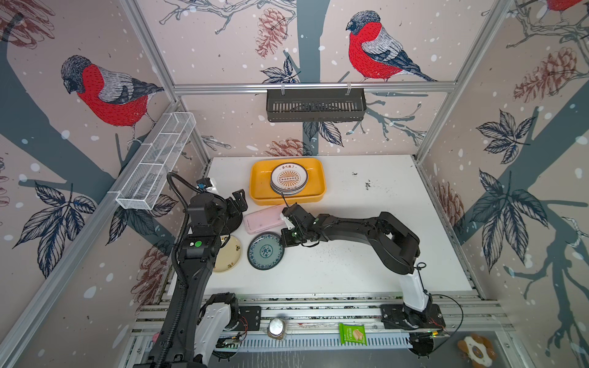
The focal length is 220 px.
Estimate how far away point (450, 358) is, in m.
0.682
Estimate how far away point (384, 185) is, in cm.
111.2
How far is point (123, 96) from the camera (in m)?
0.721
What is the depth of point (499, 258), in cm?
75.9
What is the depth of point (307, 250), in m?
0.892
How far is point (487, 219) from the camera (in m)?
0.797
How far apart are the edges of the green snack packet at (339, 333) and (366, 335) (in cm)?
8.6
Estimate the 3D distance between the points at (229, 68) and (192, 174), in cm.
57.4
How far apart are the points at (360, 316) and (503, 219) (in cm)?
57.1
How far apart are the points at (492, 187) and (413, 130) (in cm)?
47.3
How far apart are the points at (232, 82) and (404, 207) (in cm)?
93.9
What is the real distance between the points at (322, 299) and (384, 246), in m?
0.423
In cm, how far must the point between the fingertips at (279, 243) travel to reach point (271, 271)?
11.2
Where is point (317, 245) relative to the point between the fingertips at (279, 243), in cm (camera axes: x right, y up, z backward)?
14.2, 2.4, 11.2
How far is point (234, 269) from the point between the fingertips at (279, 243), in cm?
19.3
